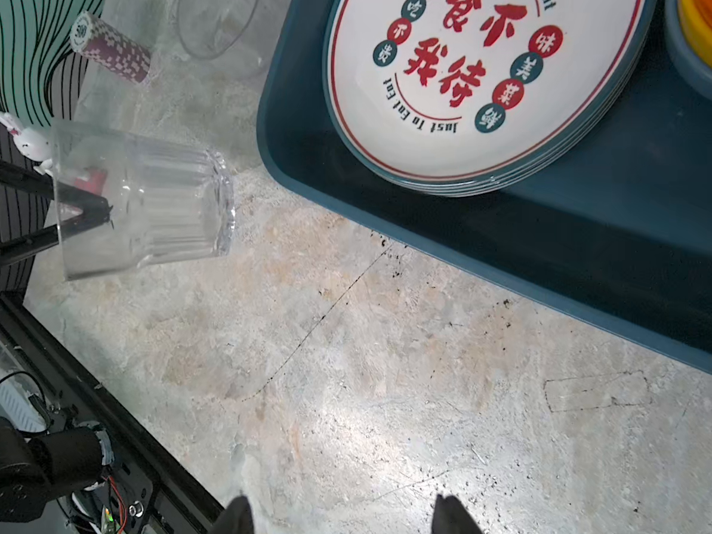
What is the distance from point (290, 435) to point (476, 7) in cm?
33.1

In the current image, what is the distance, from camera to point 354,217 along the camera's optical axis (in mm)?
249

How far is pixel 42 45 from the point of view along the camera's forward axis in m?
0.525

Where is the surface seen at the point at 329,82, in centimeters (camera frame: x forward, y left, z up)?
(30.0, 2.0, 12.5)

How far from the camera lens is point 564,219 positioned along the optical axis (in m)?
0.262

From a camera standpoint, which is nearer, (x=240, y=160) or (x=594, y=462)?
(x=594, y=462)

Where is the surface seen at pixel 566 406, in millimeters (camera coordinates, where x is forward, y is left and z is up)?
(254, -131, -82)

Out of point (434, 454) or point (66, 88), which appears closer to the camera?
point (434, 454)

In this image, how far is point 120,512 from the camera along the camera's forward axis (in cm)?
40.5

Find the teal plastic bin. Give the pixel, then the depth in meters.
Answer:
(619, 283), 0.244 meters

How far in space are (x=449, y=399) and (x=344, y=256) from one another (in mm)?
131

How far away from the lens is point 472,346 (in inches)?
11.11

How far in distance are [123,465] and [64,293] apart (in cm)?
23.1

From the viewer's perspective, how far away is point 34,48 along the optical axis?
52.0cm

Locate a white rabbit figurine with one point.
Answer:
(28,138)

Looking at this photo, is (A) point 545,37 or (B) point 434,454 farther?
(B) point 434,454

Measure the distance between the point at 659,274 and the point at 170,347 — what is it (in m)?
0.416

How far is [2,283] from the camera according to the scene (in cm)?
57.6

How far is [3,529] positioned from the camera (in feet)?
1.731
